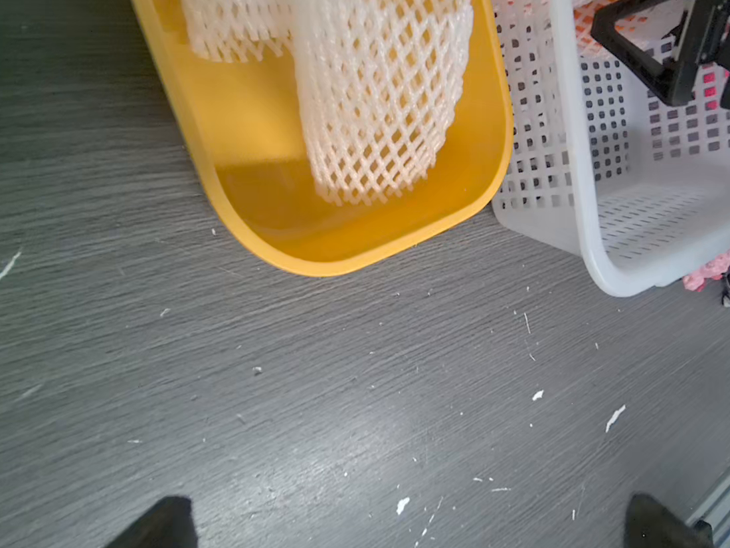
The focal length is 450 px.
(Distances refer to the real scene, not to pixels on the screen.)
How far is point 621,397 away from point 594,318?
0.08 m

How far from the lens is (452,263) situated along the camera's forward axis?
300mm

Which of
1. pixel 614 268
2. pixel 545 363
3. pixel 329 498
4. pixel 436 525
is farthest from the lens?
pixel 545 363

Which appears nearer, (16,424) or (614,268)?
(16,424)

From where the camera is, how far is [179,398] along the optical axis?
222 mm

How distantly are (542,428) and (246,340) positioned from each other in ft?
0.81

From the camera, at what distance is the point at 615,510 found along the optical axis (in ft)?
1.32

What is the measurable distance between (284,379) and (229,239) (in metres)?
0.08

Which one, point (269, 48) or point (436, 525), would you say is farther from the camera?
point (436, 525)

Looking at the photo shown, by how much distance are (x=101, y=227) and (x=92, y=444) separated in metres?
0.09

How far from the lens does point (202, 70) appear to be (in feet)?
0.72

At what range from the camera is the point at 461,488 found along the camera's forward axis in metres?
0.31

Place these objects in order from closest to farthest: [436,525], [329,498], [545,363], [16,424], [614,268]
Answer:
[16,424] → [614,268] → [329,498] → [436,525] → [545,363]

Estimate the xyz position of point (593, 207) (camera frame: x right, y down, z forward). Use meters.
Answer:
(0.112, -0.030, 0.209)

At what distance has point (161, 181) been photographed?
0.22m

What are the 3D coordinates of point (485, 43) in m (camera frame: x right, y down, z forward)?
(0.062, -0.109, 0.222)

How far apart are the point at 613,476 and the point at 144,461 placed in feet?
1.29

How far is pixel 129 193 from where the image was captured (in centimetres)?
21.0

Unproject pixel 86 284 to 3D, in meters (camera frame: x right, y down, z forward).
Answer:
(-0.120, 0.004, 0.203)

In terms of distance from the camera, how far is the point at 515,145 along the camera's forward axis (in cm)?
25.7

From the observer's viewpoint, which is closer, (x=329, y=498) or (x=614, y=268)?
(x=614, y=268)

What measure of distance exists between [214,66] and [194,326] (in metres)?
0.12

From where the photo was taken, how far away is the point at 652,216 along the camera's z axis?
1.013ft
